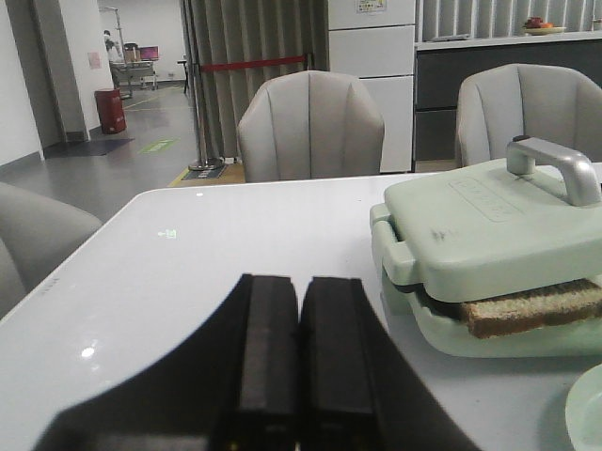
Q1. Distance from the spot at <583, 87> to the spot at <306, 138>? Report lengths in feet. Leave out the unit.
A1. 2.6

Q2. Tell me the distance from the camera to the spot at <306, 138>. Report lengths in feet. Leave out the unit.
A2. 5.0

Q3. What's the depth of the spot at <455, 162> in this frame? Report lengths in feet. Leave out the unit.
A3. 4.1

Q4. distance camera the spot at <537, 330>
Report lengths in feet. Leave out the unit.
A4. 1.1

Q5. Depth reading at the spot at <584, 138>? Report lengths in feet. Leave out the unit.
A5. 4.0

